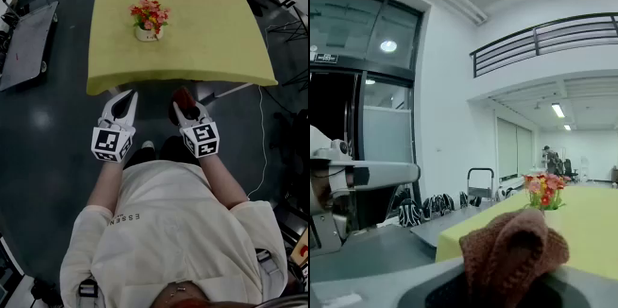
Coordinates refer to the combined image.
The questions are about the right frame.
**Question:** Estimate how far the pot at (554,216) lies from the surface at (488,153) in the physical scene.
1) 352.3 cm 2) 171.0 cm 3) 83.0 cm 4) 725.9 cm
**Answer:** 1

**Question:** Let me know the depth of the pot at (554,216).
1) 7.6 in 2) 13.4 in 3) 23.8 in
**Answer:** 2

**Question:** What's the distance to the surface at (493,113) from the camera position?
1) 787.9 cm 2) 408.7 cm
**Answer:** 2

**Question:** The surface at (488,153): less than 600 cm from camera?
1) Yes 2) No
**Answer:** 1

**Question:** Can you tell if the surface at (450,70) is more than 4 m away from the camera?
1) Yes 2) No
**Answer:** 2

